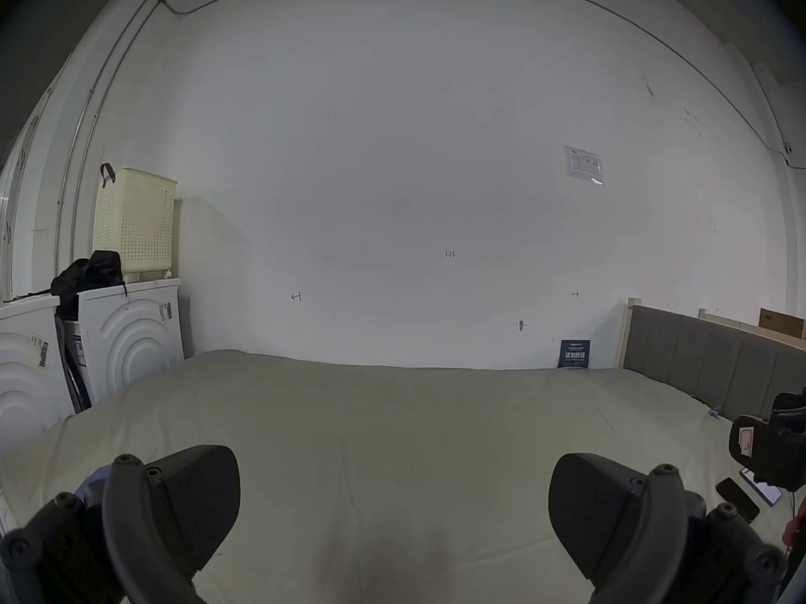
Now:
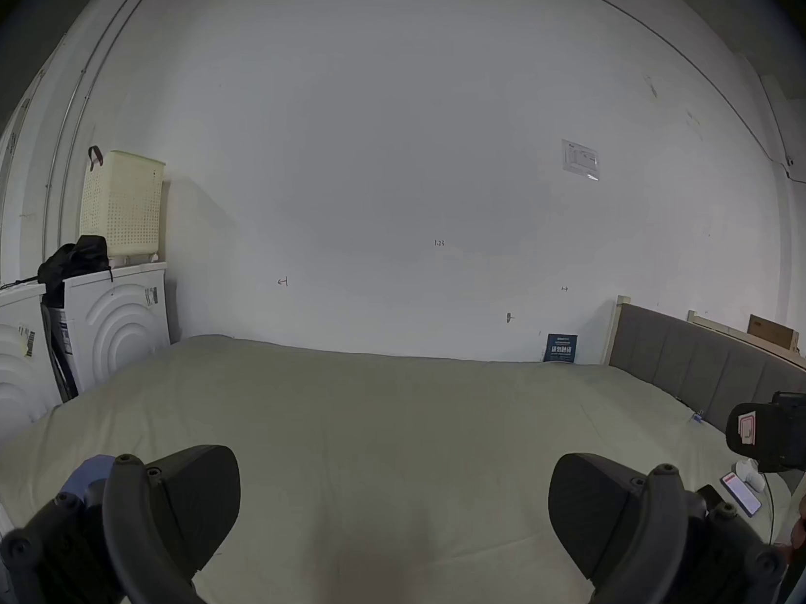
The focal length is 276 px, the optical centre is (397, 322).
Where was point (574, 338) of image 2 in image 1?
[587, 343]
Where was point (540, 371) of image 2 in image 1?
[554, 377]
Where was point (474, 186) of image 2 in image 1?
[482, 196]
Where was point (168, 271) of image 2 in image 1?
[182, 287]
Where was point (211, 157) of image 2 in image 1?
[222, 175]
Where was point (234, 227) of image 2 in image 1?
[246, 243]
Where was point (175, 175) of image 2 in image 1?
[186, 193]
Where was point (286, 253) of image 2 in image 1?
[299, 269]
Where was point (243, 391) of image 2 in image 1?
[259, 403]
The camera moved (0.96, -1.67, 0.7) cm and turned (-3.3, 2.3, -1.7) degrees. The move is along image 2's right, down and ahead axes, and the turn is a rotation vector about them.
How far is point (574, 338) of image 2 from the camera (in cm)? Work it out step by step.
In image 1: (587, 343)
Lens distortion: too large to triangulate
Depth: about 116.0 cm
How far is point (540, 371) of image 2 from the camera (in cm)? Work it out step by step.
In image 1: (554, 377)
Lens distortion: too large to triangulate
Depth: about 100.3 cm
